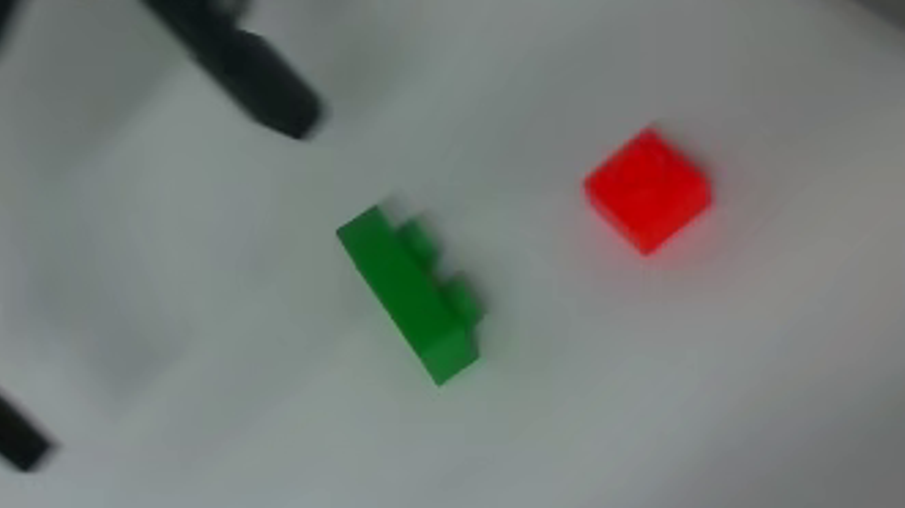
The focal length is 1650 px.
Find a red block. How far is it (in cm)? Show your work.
Position in the image: (649, 189)
Endpoints: (615, 156), (685, 225)
Size in the image = sqrt((685 - 615)^2 + (225 - 156)^2) = 98 px
Physical size ≈ 1.7 cm
Depth = focal length * physical size / size in the image = 1650 * 1.7 / 98 = 28.6 cm
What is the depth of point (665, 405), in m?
0.288
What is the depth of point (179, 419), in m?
0.324
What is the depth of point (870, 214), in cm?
28.7
